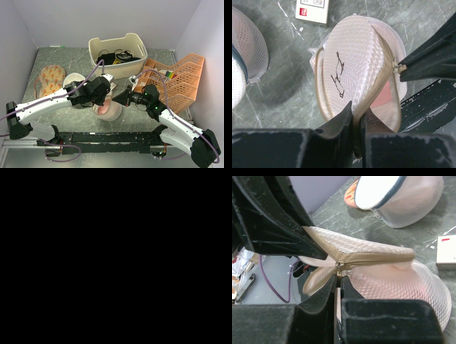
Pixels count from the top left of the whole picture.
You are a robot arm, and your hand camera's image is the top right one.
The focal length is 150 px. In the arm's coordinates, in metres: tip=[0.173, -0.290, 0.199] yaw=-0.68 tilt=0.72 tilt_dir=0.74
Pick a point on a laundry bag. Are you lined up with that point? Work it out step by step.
Laundry bag: pixel (352, 66)
Spot straight below the gripper: (351, 77)
Offset right in the image ~ -0.007 m
Offset up in the image ~ 0.036 m
Image right, in the arm's axes = (cos(yaw), sin(yaw)) = (cos(-0.68), sin(-0.68)) = (0.778, -0.629)
Image up, in the arm's axes = (-sin(yaw), cos(yaw)) = (0.629, 0.778)
Move = offset right * image right + offset up * image up = -0.007 * (0.778, -0.629) + 0.036 * (0.629, 0.778) = (0.017, 0.032) m
New position = tip + move = (0.173, -0.290) + (0.017, 0.032) = (0.190, -0.258) m
Length of the move = sqrt(0.017**2 + 0.032**2) = 0.036 m
Lined up (within 0.02 m)? 0.036 >= 0.02, so no
